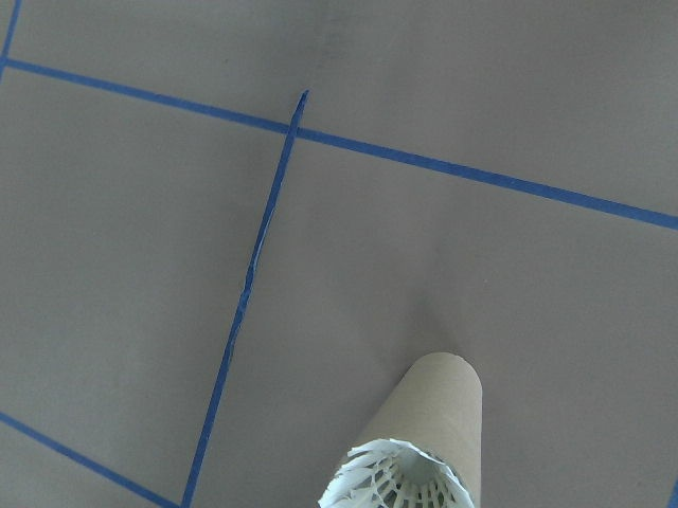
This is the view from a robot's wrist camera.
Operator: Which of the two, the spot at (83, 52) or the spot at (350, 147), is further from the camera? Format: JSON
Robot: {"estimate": "spot at (83, 52)"}
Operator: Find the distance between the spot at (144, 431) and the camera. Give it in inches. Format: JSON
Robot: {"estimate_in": 20.6}
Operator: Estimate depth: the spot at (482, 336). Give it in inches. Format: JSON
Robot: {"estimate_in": 16.7}
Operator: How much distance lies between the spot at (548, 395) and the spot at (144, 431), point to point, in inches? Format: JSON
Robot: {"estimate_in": 15.7}
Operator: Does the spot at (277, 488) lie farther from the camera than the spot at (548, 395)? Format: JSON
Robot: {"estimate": true}
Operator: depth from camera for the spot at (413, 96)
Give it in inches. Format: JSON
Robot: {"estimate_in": 17.6}
